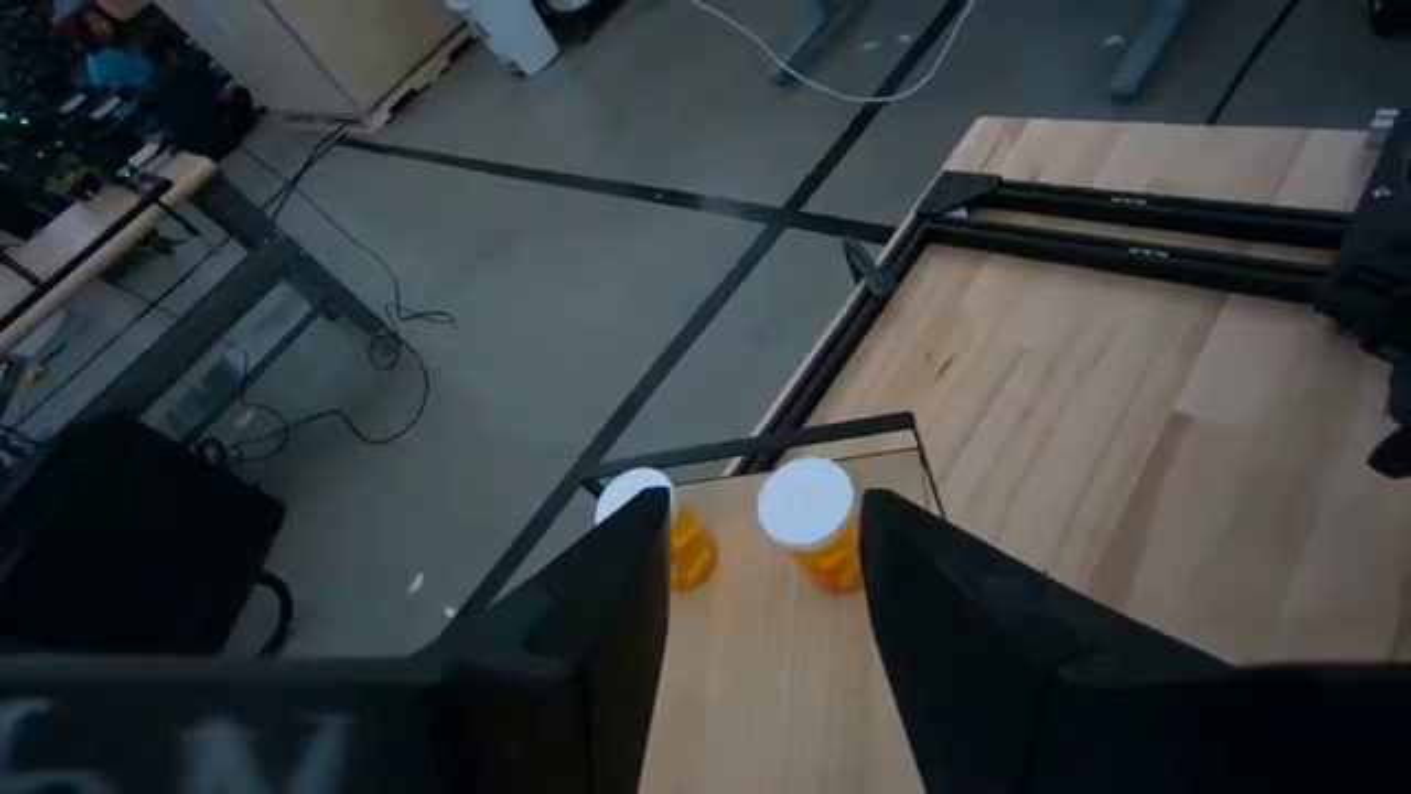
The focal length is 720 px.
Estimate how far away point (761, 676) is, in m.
0.352
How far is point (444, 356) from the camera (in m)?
2.515
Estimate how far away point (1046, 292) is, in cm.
60.0
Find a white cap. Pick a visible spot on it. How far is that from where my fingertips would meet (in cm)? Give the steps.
Where the fingertips would meet: pixel (776, 528), depth ~ 11.0 cm
White cap: pixel (805, 495), depth ~ 32.4 cm
Ahead = object depth - fingertip depth = 32.4 - 11.0 = 21.4 cm
Right of the fingertips ~ 3.3 cm
Down from the fingertips ~ 2.3 cm
Total distance = sqrt(ahead**2 + right**2 + down**2) = sqrt(21.4**2 + 3.3**2 + 2.3**2) = 21.8 cm
